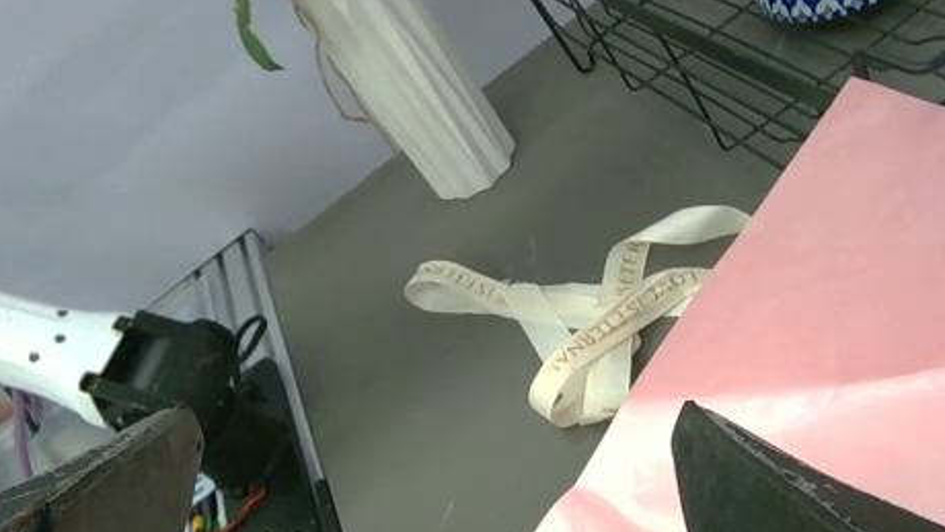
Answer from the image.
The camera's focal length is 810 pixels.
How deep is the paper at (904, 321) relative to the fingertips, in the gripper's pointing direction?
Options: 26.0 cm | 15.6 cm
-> 15.6 cm
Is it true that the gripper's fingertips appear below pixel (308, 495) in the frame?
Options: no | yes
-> no
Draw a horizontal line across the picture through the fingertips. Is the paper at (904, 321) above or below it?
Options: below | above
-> above
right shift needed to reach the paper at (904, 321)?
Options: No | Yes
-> Yes
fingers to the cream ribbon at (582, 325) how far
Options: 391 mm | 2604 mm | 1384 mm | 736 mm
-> 391 mm
